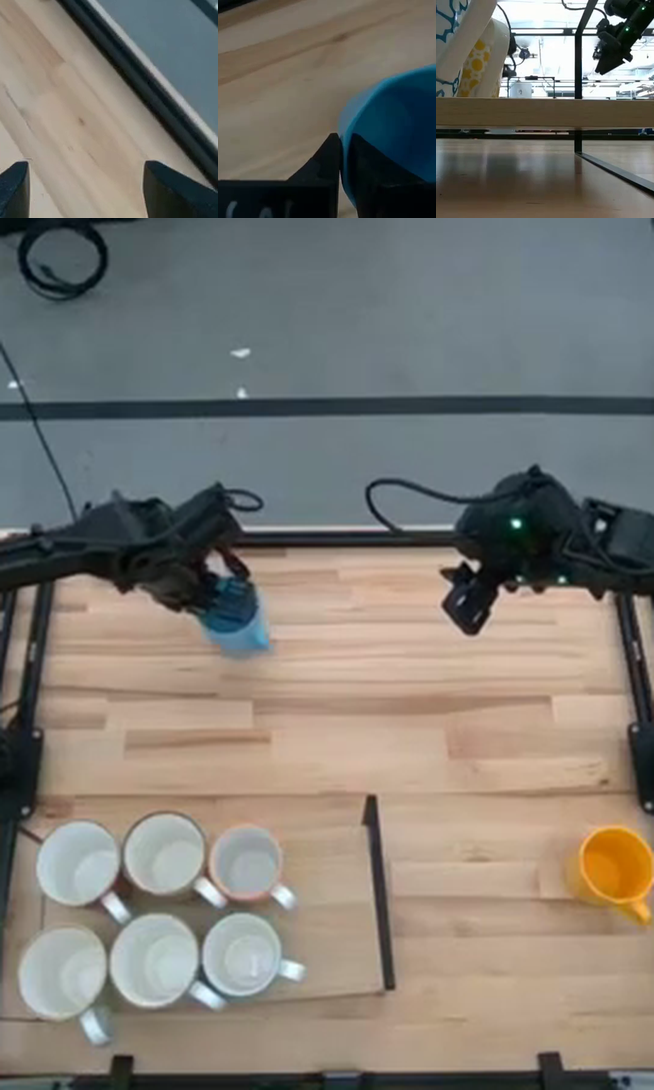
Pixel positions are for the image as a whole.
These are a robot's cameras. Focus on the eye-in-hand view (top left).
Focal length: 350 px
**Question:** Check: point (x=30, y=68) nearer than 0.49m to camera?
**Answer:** yes

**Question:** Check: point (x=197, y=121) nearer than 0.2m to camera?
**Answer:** no

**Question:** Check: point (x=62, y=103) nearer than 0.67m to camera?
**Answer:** yes

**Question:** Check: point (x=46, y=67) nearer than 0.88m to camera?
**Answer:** yes

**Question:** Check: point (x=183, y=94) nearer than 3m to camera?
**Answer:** yes

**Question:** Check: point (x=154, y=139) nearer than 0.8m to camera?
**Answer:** yes

